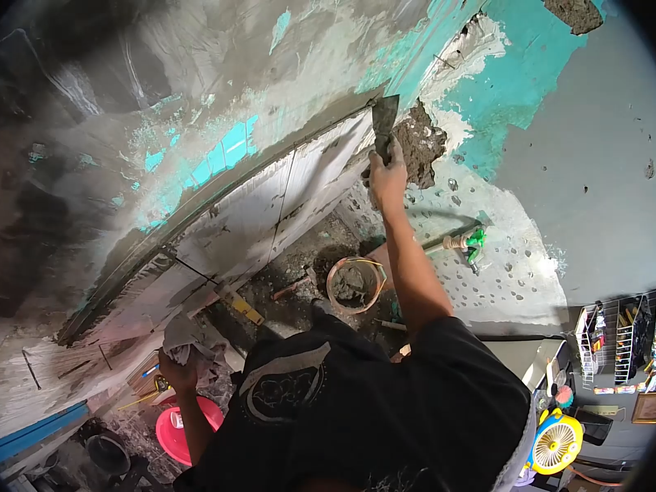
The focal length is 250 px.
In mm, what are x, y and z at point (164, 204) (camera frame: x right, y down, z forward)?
(-188, -48, 244)

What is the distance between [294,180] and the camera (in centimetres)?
50.4

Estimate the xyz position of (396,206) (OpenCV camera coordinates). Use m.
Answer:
(0.110, -0.063, 0.393)

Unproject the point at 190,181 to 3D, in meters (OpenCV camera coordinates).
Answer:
(-0.157, -0.075, 0.253)

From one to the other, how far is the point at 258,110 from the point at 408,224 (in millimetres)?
278

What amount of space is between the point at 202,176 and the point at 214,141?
5.6cm

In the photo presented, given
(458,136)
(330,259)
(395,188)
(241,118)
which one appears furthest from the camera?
(330,259)

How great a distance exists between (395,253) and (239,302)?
2.358 ft

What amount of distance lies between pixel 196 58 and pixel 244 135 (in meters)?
0.140

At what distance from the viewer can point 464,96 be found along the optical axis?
518 mm

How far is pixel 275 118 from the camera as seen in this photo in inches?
11.09

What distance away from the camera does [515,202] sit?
1.999ft

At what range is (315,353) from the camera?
0.332 m

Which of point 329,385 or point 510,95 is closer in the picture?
point 329,385

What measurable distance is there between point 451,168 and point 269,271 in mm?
1050

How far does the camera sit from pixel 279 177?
1.416ft

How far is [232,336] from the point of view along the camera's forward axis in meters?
1.215

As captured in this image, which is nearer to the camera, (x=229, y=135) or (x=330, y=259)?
(x=229, y=135)

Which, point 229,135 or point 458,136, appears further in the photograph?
point 458,136

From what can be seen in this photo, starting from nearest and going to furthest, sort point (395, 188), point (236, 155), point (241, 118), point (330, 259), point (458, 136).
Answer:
point (241, 118) < point (236, 155) < point (395, 188) < point (458, 136) < point (330, 259)

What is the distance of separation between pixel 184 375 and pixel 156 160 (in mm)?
437

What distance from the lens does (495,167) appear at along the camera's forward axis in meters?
0.599

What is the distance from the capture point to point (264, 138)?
305mm
